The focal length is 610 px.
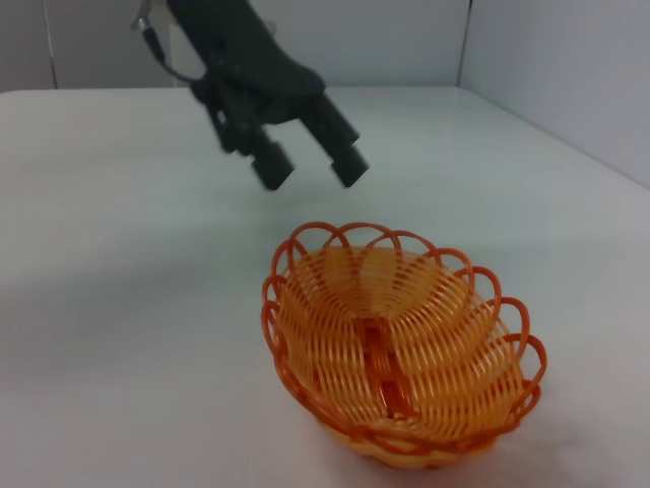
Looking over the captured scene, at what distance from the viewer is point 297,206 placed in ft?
1.64

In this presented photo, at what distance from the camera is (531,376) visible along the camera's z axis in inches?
12.86

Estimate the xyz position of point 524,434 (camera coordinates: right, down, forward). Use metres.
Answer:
(0.090, 0.088, 0.290)

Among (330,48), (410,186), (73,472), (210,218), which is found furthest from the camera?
(330,48)

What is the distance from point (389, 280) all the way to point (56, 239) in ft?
0.77

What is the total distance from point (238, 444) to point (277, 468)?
22 mm

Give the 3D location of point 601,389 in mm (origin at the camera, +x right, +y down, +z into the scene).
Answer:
(140, 75, 322)

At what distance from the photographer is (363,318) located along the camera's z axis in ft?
1.12

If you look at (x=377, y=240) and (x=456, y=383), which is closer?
(x=456, y=383)

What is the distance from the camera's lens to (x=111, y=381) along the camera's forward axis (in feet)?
1.00

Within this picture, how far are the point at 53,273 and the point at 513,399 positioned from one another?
28.4 centimetres

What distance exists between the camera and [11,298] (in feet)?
1.19

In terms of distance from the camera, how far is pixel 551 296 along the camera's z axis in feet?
1.31

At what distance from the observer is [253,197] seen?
0.51 meters

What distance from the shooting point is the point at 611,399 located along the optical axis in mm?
316

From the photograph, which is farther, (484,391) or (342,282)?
(342,282)

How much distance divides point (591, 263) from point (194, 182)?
12.69 inches
